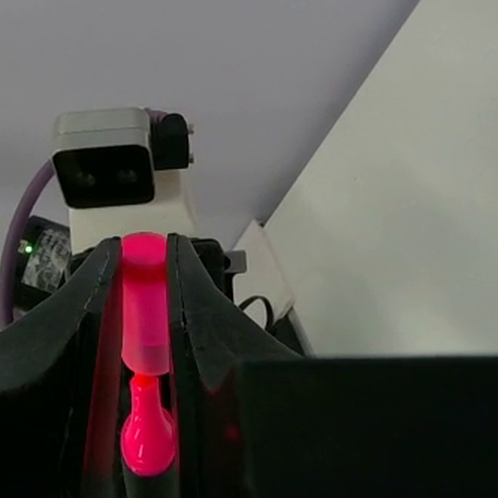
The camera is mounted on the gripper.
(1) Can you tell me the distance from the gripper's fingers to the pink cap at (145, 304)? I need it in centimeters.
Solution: The pink cap at (145, 304) is 1.5 cm away.
